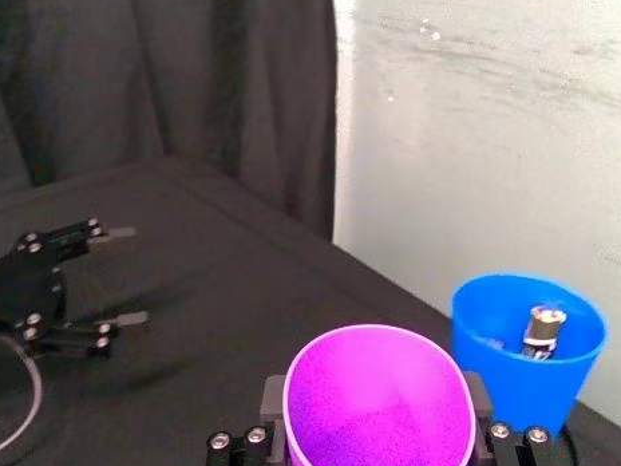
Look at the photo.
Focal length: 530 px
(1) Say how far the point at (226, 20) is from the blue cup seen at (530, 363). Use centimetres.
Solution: 74.0 cm.
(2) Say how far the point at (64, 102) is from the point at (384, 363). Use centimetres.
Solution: 71.7 cm.
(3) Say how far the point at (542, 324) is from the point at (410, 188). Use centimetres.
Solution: 67.6 cm.
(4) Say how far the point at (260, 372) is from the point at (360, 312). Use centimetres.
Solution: 11.7 cm.
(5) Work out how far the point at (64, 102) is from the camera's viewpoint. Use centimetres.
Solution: 74.2 cm.
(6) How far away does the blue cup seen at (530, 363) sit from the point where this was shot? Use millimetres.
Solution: 193 mm.
